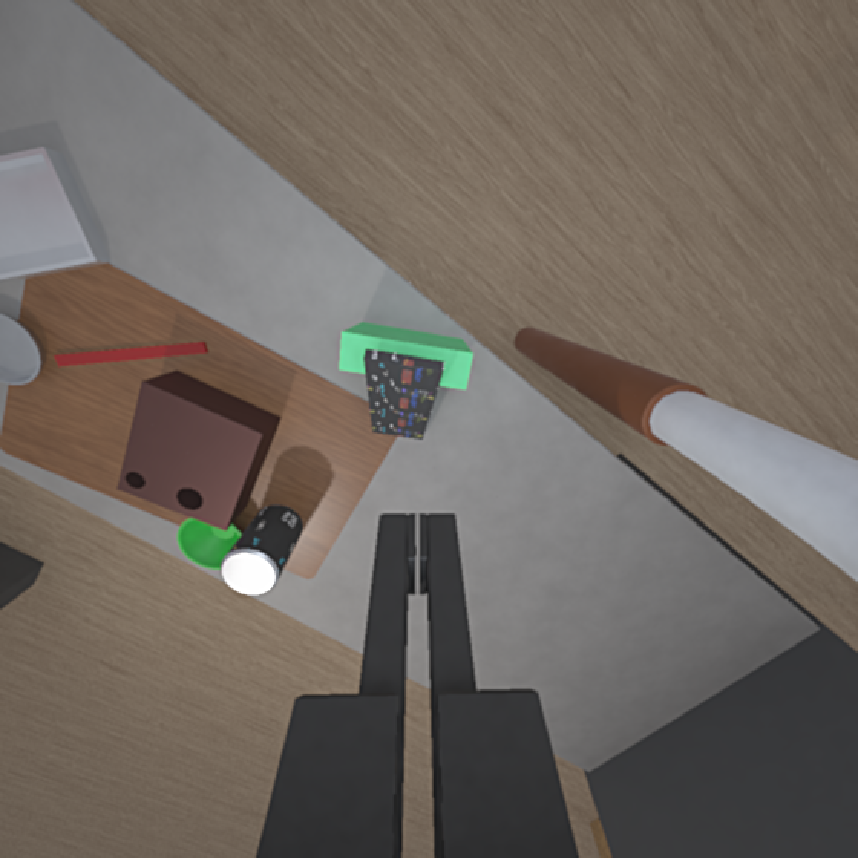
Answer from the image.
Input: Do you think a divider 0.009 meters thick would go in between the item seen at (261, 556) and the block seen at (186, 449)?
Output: yes
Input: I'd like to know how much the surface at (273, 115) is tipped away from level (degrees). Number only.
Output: 0
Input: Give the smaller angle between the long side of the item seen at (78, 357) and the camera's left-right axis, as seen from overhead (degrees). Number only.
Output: 5
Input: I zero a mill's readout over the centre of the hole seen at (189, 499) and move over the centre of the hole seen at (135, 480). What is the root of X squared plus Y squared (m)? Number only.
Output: 0.070
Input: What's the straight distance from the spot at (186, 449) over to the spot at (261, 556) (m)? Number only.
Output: 0.165
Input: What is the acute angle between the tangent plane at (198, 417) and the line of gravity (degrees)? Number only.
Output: 89
